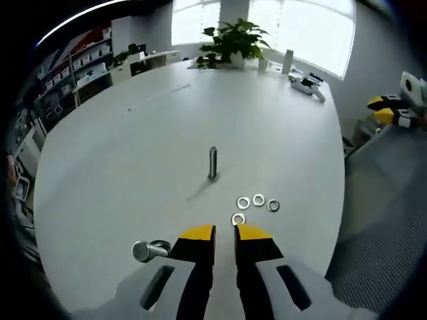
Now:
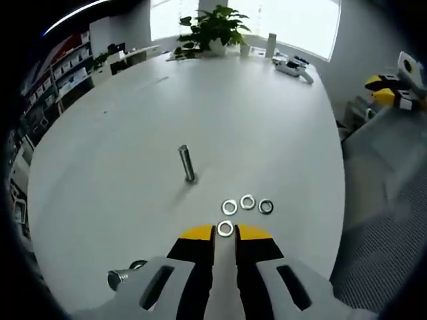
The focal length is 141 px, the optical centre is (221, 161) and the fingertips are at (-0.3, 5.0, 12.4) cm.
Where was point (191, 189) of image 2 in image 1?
[211, 185]
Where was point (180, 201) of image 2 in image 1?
[201, 194]
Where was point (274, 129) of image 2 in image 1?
[286, 142]
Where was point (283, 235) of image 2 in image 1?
[286, 231]
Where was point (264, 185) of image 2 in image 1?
[273, 187]
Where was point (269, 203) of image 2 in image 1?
[276, 203]
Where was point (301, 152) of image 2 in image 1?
[308, 163]
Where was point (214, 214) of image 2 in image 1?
[230, 207]
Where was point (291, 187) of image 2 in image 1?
[296, 192]
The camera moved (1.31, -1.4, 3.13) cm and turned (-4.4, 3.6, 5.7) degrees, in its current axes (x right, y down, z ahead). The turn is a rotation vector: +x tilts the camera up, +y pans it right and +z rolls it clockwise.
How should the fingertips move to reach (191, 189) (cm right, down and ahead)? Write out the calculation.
In image 1: (211, 185)
Lens distortion: small
Corrected for the turn = (211, 185) rotated by (4.4, -3.6, -5.7) degrees = (204, 175)
Shift in y = 175 - 189 = -14 px
Pixels from centre = 175 - 161 = 14 px
Depth = (focal length * move down - pixels from centre * move ahead) / shift = (141 * (-1.4) - 14 * 3.13) / (-14) = (-197.4 - 43.82) / (-14) = -241.22 / (-14) = 17.2 cm
Right of the camera: about -3.9 cm
Down from the camera: about 3.4 cm
Offset = (right, down, depth) - fingertips = (-3.9, 3.4, 17.2) - (-0.3, 5.0, 12.4) = (-3.6, -1.6, 4.8) cm
Between the fingers? no
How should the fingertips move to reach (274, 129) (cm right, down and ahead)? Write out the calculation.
In image 1: (286, 142)
Lens distortion: small
Corrected for the turn = (286, 142) rotated by (4.4, -3.6, -5.7) degrees = (274, 126)
Shift in y = 126 - 129 = -3 px, too small to triangulate
Estimated depth: about 24.9 cm
Right of the camera: about 9.9 cm
Down from the camera: about -6.1 cm
Offset = (right, down, depth) - fingertips = (9.9, -6.1, 24.9) - (-0.3, 5.0, 12.4) = (10.2, -11.1, 12.5) cm
Between the fingers? no
